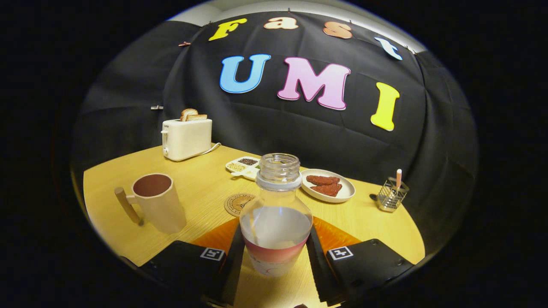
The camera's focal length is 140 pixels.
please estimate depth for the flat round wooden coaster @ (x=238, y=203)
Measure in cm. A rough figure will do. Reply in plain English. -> I'd estimate 27 centimeters.
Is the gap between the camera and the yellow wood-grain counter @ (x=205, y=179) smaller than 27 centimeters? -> no
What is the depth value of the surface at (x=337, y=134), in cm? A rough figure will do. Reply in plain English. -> It's about 61 centimeters away.
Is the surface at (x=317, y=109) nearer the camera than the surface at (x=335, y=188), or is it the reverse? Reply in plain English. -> The surface at (x=335, y=188) sits closer.
